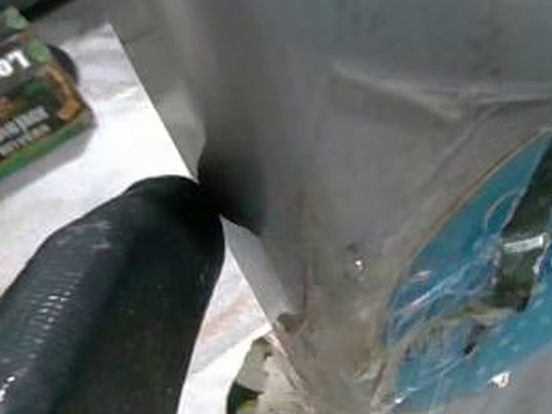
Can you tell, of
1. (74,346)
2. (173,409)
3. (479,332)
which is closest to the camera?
(74,346)

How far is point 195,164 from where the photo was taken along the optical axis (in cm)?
9.5

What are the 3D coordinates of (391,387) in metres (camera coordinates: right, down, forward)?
(0.018, 0.028, 0.118)

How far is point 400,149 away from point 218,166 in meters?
0.02

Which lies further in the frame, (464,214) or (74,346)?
(464,214)

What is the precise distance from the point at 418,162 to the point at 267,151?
0.058 ft

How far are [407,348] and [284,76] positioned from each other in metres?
0.06

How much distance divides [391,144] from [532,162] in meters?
0.02

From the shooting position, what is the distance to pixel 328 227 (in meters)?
0.09

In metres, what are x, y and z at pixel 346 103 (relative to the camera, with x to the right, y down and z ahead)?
(0.007, -0.011, 0.078)

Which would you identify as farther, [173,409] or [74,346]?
[173,409]

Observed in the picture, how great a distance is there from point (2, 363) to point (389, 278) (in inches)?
2.05

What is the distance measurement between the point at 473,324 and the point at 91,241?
0.232ft

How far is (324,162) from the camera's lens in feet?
0.28

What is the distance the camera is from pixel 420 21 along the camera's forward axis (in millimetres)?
76

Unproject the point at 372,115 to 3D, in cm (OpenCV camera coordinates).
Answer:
(1.0, -1.0, 8.0)

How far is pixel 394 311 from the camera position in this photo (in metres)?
0.11

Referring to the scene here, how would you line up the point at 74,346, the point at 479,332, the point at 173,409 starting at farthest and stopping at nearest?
the point at 479,332 → the point at 173,409 → the point at 74,346

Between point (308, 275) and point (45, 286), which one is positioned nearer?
point (45, 286)

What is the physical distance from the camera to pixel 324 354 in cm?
10.7

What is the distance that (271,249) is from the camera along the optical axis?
0.10 m

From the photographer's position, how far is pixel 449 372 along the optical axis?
0.13 m

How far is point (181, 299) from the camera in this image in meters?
0.09
